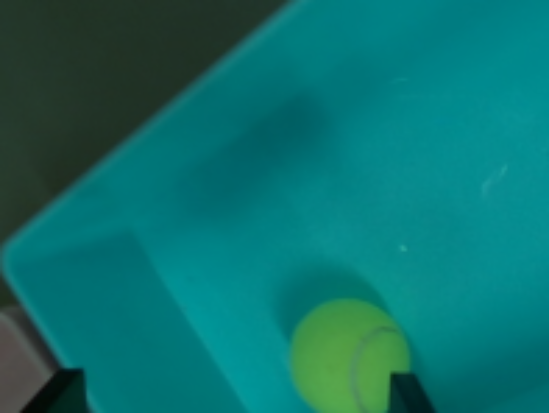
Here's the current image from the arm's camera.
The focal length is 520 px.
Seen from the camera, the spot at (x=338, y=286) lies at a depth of 314 millimeters.
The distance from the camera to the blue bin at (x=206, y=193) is 329 millimeters.
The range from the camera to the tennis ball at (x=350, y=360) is 266 millimeters.
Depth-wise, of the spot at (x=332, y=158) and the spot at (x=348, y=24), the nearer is the spot at (x=348, y=24).
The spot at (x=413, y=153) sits 286 millimeters from the camera.
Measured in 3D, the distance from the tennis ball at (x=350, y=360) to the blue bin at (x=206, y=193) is 134 millimeters.
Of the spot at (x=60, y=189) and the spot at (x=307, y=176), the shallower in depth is the spot at (x=307, y=176).
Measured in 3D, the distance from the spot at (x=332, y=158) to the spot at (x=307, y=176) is 19 millimeters.
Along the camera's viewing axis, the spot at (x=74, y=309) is 285 millimeters out.
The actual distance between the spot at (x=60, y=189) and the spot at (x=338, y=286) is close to 198 millimeters.
